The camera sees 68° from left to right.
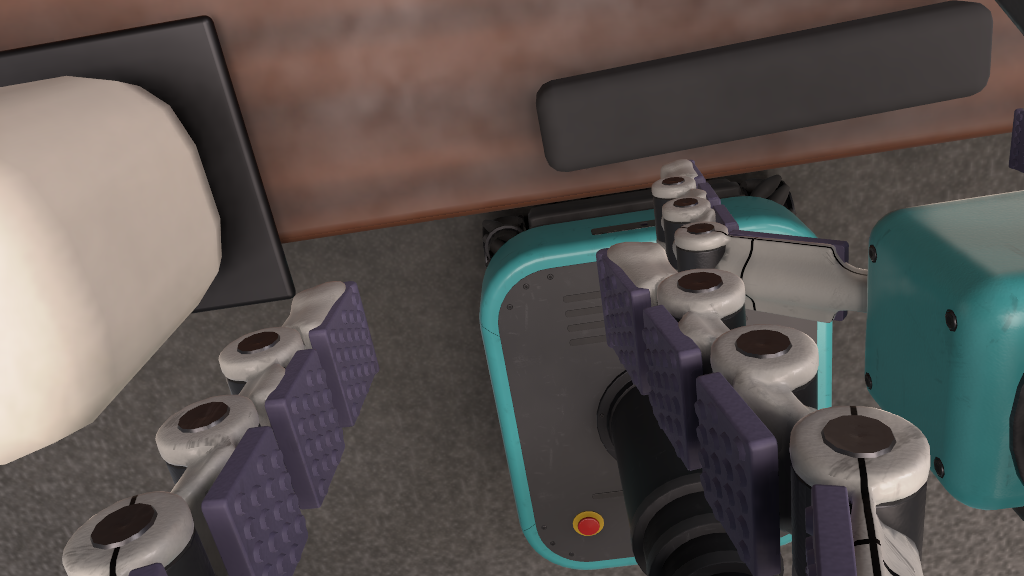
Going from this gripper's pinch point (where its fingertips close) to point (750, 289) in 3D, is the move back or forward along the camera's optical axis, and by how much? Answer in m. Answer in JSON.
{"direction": "forward", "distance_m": 0.058}

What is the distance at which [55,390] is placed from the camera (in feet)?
0.882

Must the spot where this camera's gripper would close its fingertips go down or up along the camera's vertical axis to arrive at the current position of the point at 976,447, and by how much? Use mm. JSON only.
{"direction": "down", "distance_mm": 19}

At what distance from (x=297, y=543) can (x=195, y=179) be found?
0.298m

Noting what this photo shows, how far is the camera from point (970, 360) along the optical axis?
0.456ft

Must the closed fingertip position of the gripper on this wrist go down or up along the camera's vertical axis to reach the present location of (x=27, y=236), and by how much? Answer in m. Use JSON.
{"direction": "up", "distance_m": 0.028}

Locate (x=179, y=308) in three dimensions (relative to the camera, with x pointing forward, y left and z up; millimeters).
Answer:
(350, 154, -9)

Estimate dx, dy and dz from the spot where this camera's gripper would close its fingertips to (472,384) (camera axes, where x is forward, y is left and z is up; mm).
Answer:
(1187, 67, -159)

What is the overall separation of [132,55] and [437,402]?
1.019 meters

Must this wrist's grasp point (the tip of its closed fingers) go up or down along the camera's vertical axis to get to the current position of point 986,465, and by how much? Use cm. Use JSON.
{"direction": "down", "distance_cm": 2.3}

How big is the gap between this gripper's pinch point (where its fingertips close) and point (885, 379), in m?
0.094

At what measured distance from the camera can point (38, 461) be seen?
4.633 feet

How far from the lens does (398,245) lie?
4.035ft

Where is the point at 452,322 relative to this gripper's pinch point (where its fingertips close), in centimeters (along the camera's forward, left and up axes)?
(113.7, 9.9, -4.8)

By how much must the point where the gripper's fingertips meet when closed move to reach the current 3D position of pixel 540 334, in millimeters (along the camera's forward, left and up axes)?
(876, -41, -52)

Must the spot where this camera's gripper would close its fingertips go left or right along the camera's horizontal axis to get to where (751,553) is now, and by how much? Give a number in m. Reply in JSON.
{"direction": "right", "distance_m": 0.034}

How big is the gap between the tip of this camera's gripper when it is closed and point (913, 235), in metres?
0.090

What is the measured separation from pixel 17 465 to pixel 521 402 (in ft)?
3.327

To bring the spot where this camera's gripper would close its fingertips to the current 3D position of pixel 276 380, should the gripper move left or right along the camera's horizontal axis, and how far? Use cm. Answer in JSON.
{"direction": "left", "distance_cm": 3.7}

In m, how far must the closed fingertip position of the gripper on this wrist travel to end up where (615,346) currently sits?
0.026
